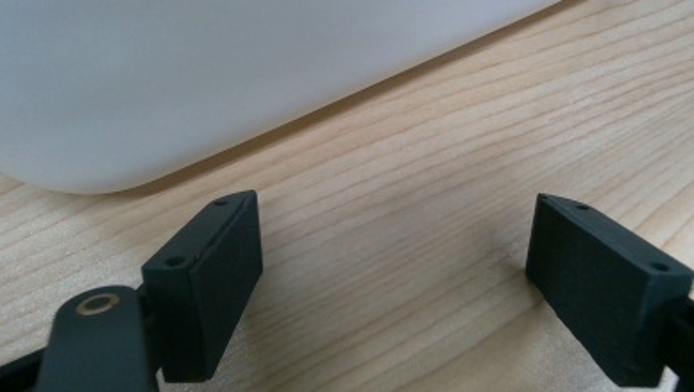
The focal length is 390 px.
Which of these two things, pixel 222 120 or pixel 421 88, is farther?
pixel 421 88

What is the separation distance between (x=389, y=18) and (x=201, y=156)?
0.207 ft

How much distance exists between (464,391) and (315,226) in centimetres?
5.6

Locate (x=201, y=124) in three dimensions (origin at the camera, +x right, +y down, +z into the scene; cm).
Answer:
(-3.7, -1.8, 9.9)

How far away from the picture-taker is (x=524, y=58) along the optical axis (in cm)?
14.2

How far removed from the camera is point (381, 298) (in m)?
0.101

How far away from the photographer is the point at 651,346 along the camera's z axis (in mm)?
58

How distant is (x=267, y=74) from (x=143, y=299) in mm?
59

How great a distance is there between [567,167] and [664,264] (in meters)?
0.067

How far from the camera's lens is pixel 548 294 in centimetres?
9.1

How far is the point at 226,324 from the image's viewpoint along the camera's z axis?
0.072 metres

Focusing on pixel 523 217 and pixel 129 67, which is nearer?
pixel 129 67

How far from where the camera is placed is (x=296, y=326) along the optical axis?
0.098m

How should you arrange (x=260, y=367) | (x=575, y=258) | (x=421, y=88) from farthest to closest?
(x=421, y=88), (x=260, y=367), (x=575, y=258)

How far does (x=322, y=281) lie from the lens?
0.338 feet

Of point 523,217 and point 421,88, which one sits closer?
point 523,217

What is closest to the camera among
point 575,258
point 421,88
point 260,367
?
point 575,258

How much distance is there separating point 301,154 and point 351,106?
0.083ft

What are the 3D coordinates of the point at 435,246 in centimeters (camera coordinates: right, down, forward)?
(2.5, 1.4, 10.7)

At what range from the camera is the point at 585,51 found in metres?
0.143

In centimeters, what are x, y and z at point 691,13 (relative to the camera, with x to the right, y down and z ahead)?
(14.0, -7.4, 15.3)

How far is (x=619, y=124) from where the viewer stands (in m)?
0.126

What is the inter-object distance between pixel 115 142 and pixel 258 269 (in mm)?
46
